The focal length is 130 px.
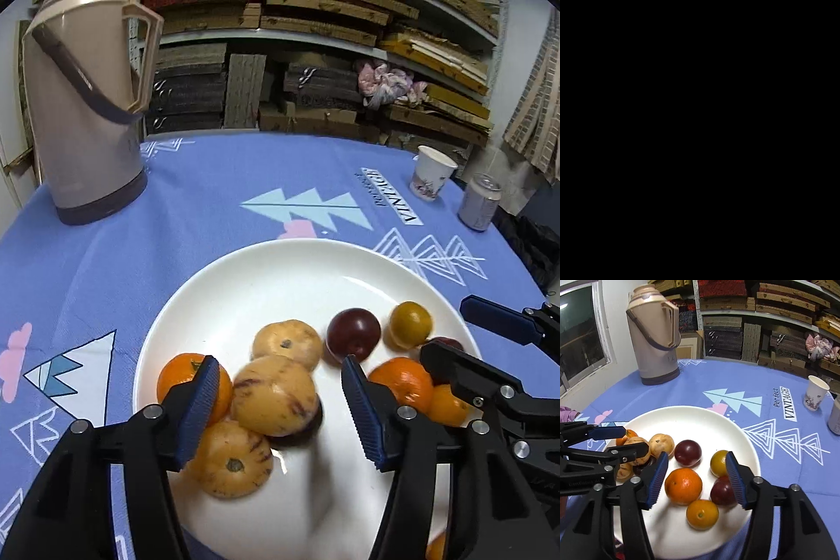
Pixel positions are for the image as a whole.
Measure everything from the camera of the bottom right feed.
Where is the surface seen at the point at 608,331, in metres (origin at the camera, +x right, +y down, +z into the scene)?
(-0.910, -0.899, 0.865)

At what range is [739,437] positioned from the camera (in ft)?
0.655

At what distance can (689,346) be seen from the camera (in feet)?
3.928

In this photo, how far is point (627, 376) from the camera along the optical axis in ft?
1.730

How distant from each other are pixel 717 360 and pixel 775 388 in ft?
3.495

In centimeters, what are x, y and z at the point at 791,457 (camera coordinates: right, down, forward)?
(16.6, 6.6, 19.1)

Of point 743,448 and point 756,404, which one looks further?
point 756,404

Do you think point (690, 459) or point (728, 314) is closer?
point (690, 459)

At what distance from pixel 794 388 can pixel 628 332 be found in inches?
61.40

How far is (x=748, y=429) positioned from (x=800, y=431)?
0.129 metres

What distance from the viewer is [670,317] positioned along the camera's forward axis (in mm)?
330

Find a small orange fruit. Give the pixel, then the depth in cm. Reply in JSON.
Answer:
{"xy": [702, 514], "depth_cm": 11.0}

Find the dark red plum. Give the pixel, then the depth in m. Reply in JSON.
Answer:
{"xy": [688, 452], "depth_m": 0.172}

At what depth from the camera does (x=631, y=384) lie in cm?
46.5

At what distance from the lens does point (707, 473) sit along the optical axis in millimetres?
184

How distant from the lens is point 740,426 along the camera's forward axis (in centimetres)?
26.1

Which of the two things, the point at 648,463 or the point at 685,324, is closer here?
the point at 648,463

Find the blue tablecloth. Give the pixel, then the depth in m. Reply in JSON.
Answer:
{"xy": [720, 381], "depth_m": 0.407}

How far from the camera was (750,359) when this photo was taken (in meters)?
1.147

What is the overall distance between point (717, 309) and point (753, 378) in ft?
3.325
